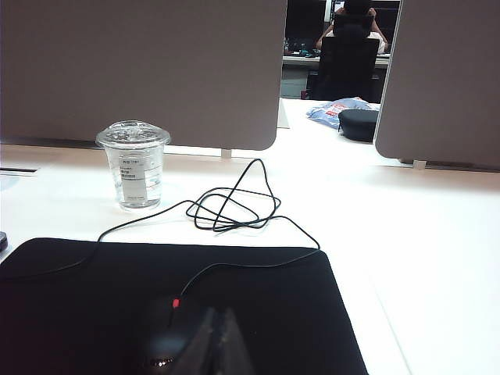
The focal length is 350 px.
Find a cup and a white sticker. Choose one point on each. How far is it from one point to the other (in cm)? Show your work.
Cup: at (133, 144), depth: about 46.6 cm
White sticker: at (130, 164), depth: about 47.2 cm
Difference in the image plane: about 2.7 cm
Depth difference = 47.2 - 46.6 = 0.6 cm
Straight-line distance = sqrt(difference in the image plane^2 + depth difference^2) = sqrt(2.7^2 + 0.6^2) = 2.8 cm
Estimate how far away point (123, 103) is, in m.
0.692
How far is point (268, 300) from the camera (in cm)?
35.1
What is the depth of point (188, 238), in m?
0.454
